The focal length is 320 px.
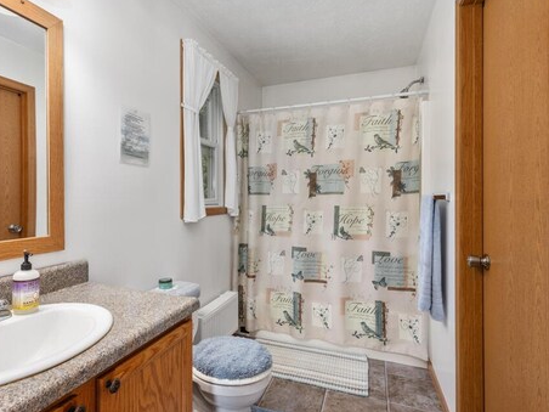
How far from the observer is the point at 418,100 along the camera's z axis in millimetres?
2324

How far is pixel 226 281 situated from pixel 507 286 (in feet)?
6.10

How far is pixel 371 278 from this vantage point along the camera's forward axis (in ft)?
7.91

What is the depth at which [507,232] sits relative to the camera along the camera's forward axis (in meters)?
1.22

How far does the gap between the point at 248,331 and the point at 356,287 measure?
99 centimetres

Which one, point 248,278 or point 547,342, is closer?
point 547,342

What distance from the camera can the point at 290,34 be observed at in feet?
7.68

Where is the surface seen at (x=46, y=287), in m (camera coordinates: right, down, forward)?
(-0.82, 0.29, 1.04)

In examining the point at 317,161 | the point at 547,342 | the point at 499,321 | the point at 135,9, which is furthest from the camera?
the point at 317,161

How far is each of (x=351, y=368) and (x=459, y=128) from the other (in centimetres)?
167

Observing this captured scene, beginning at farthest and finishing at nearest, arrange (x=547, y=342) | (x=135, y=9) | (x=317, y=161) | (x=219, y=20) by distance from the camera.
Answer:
1. (x=317, y=161)
2. (x=219, y=20)
3. (x=135, y=9)
4. (x=547, y=342)

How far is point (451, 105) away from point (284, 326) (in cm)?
191

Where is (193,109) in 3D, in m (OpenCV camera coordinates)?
(-0.53, -0.62, 1.99)

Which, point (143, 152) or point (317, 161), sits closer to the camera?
point (143, 152)

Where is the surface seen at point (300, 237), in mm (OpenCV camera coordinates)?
(188, 253, 2563)

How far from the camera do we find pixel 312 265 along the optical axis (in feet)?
8.30

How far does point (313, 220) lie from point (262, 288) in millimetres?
719

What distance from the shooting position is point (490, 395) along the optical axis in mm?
1399

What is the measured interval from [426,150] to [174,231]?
1.67 metres

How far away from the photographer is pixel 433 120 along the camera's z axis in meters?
2.06

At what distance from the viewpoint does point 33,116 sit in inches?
41.6

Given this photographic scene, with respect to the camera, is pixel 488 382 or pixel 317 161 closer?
pixel 488 382

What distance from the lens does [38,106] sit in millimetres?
1070
